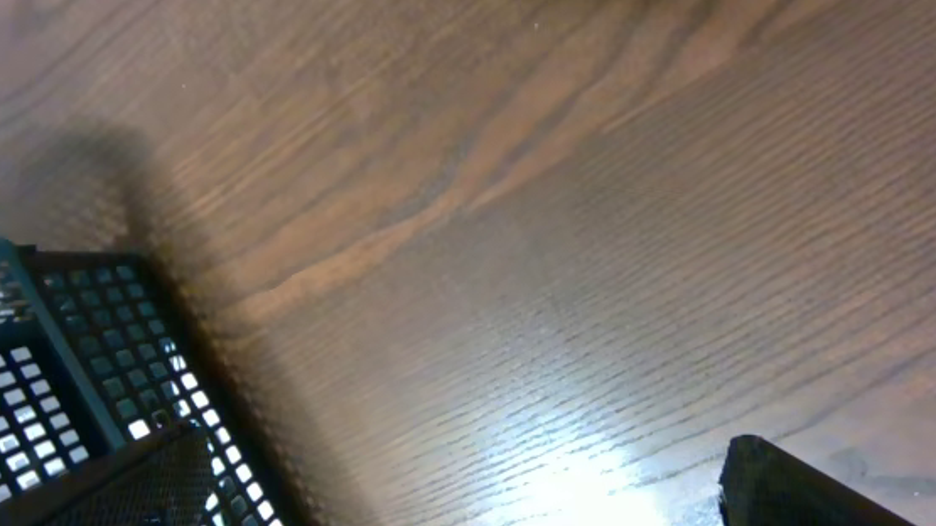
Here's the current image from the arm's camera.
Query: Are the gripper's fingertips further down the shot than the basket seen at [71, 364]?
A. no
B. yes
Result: B. yes
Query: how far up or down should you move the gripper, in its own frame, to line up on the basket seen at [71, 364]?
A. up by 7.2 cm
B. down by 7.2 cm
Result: B. down by 7.2 cm
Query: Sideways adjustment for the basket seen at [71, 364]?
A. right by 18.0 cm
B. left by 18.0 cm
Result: B. left by 18.0 cm
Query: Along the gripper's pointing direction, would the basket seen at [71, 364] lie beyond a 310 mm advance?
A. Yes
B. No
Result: B. No
